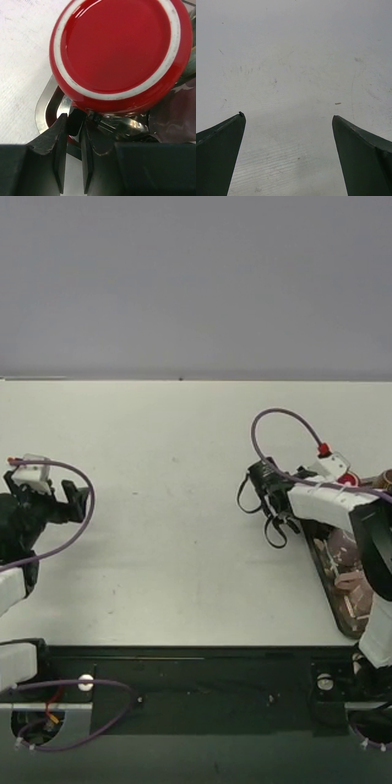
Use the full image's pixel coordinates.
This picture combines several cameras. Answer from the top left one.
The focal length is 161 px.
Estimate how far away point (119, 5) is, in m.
0.10
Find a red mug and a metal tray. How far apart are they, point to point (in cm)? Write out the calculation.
Red mug: at (121, 50), depth: about 9.8 cm
Metal tray: at (42, 108), depth: about 17.2 cm
Gap in the image plane: about 7.5 cm
Depth gap = 17.2 - 9.8 = 7.4 cm
Total distance = sqrt(gap in the image plane^2 + depth gap^2) = sqrt(7.5^2 + 7.4^2) = 10.5 cm
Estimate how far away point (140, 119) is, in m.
0.17
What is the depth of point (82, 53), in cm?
10.4
